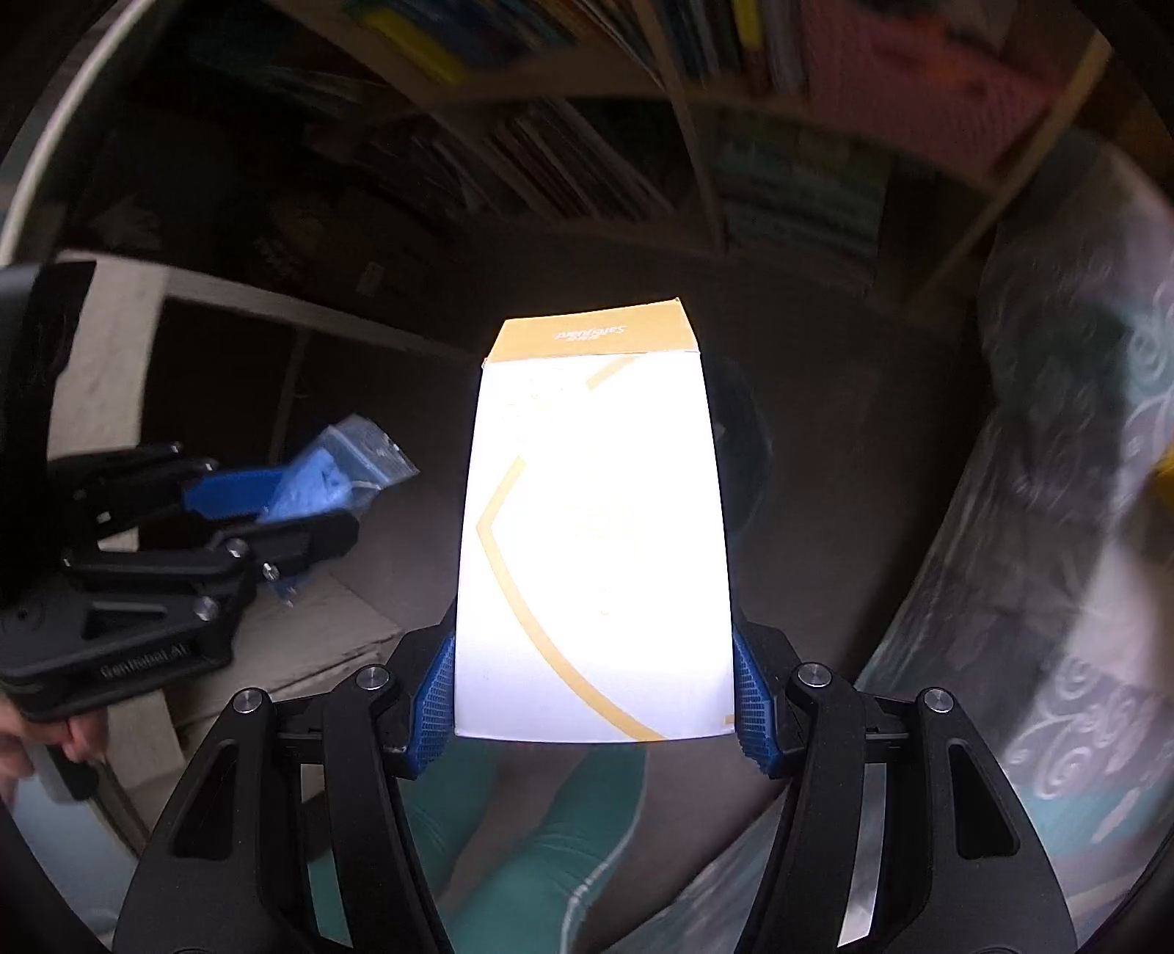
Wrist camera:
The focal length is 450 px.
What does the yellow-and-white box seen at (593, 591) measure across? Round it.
Approximately 6 centimeters

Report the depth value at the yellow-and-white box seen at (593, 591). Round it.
Approximately 9 centimeters

